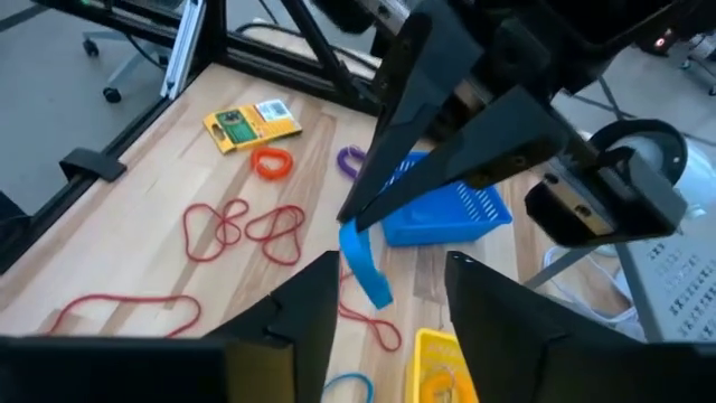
Still short of the blue bin @ x=455, y=213 after the jaws advance 50 cm straight ahead?
=> no
How far left or right should I steer the arm to line up with the blue bin @ x=455, y=213? [cm]
=> right 12.0
